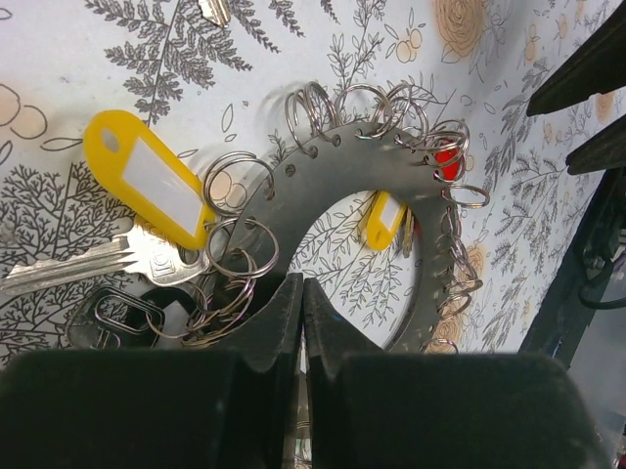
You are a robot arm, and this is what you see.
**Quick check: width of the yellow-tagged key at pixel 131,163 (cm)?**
The yellow-tagged key at pixel 131,163 measures 2.0 centimetres across.

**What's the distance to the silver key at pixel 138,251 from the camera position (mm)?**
In this image, the depth of the silver key at pixel 138,251 is roughly 114 millimetres.

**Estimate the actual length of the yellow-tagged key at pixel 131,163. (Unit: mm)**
The longest visible dimension of the yellow-tagged key at pixel 131,163 is 46 millimetres.

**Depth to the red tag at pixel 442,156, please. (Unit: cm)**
The camera is separated from the red tag at pixel 442,156 by 18.3 centimetres.

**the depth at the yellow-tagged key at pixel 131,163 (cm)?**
The estimated depth of the yellow-tagged key at pixel 131,163 from the camera is 9.9 centimetres.

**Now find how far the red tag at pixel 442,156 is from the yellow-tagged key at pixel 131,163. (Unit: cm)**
The real-world distance between the yellow-tagged key at pixel 131,163 and the red tag at pixel 442,156 is approximately 14.0 centimetres.

